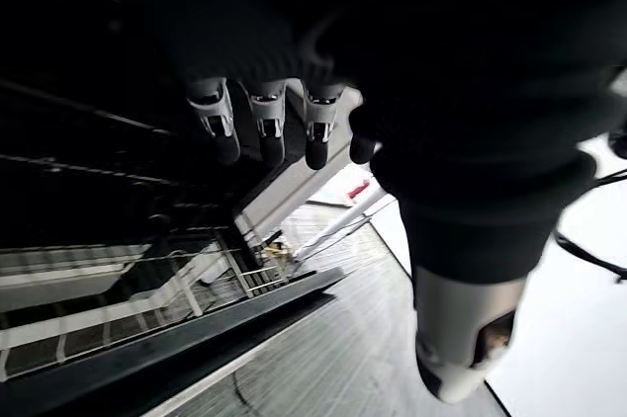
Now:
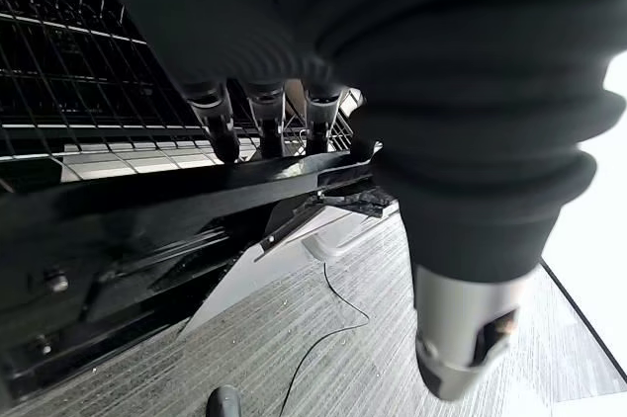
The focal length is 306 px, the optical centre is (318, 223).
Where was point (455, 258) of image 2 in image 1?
on the gripper
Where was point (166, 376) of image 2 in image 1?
out of view
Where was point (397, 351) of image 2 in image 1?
out of view
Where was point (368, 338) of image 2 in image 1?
out of view
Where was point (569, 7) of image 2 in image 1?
on the gripper
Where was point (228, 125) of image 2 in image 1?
on the gripper
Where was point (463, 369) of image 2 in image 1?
on the gripper
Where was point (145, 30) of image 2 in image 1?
on the gripper
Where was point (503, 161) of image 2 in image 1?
on the gripper
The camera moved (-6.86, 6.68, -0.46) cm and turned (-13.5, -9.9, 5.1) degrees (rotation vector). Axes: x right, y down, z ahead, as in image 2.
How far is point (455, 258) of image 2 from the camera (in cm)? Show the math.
Same point in image 1: it moves with the camera, so can't triangulate
Estimated depth ≈ 6.7 cm
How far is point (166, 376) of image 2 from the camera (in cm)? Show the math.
Same point in image 1: out of view, so can't triangulate
Estimated depth ≈ 59.4 cm
